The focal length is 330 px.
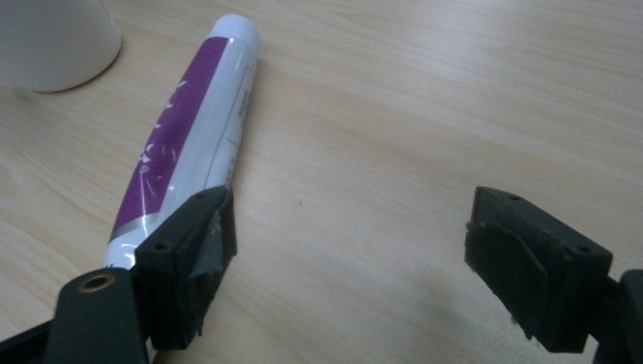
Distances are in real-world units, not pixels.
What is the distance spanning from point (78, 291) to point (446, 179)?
134 mm

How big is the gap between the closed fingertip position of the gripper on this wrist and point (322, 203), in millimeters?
34

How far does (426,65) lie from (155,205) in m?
0.153

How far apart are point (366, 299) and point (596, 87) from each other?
158 mm

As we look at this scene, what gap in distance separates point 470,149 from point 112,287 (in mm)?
147

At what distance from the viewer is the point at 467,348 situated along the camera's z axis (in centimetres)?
11.2

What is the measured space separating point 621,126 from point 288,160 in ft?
0.510

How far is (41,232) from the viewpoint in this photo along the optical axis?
15.0 cm

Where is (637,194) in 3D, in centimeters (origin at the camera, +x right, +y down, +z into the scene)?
(13.0, 0.5, 13.4)

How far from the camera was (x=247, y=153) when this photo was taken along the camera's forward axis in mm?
162

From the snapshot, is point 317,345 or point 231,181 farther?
point 231,181

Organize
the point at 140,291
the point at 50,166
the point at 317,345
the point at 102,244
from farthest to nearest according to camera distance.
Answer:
the point at 50,166 → the point at 102,244 → the point at 317,345 → the point at 140,291

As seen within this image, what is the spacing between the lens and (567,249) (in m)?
0.062

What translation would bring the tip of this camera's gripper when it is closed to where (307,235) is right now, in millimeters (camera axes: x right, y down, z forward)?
(-14, 14, 26)

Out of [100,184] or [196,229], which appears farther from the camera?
[100,184]

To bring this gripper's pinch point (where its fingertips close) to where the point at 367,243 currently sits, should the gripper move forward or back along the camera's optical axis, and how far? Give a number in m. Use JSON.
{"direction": "forward", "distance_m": 0.022}

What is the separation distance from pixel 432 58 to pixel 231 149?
0.123 m

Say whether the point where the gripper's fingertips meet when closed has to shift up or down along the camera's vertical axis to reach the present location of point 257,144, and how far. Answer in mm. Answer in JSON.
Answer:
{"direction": "up", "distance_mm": 27}

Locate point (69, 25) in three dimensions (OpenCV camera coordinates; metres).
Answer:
(-0.135, -0.085, 0.175)

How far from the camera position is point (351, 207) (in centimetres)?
14.3

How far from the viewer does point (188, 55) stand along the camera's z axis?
0.206 meters

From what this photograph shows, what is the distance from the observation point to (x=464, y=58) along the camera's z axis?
0.600 feet

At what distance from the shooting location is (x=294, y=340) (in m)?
0.118

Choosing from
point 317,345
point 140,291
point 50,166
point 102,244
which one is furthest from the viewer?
point 50,166

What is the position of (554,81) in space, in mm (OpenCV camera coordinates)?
(121, -53, 169)

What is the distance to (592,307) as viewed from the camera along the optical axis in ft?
0.206

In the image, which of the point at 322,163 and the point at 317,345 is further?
the point at 322,163
